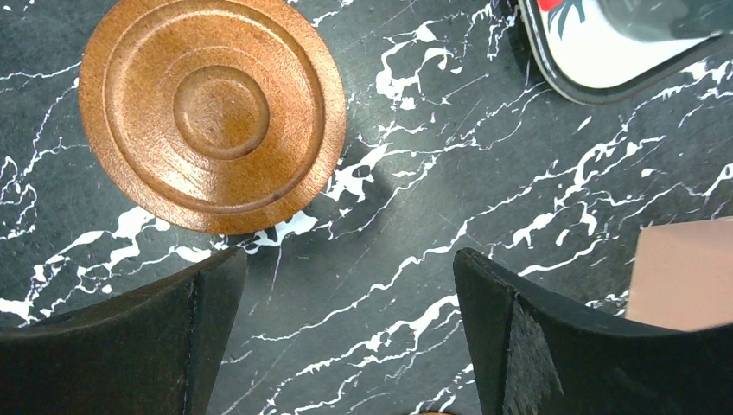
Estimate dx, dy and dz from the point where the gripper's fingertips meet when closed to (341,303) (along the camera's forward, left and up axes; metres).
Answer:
(0.061, 0.007, -0.034)

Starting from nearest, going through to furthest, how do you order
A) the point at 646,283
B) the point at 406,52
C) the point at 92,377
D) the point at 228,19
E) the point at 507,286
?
the point at 92,377 → the point at 507,286 → the point at 228,19 → the point at 406,52 → the point at 646,283

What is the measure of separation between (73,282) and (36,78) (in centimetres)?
9.2

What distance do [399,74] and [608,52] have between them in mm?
115

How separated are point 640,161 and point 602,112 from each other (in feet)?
0.145

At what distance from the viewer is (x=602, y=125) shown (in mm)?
217

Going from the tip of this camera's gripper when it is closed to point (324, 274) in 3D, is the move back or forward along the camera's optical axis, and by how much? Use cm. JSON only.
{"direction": "forward", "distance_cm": 5.4}

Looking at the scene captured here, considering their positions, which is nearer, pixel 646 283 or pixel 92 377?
pixel 92 377

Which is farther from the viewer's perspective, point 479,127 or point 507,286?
point 479,127

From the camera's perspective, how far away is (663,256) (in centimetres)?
22.9

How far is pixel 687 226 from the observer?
240 mm

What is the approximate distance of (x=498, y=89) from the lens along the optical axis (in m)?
0.198

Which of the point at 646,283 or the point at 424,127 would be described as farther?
the point at 646,283

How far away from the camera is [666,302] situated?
0.230 metres

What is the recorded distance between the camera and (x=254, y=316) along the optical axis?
0.659 ft

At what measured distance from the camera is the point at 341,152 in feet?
0.618

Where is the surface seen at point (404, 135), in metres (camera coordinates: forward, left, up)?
(0.193, -0.019, 0.039)

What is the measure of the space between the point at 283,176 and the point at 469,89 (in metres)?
0.106

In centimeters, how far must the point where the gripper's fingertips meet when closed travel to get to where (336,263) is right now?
5.6

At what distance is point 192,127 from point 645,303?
11.39 inches

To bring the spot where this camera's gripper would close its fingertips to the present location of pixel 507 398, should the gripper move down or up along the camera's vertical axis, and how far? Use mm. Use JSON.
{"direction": "down", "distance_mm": 30}

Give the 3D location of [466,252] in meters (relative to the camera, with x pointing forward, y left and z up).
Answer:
(0.137, -0.036, -0.015)

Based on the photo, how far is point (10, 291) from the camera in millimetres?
172

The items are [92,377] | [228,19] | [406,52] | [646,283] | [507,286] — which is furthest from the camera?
[646,283]

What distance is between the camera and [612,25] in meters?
0.194

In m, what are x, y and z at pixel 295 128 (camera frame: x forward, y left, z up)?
(0.173, 0.033, 0.038)

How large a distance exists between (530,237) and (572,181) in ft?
0.135
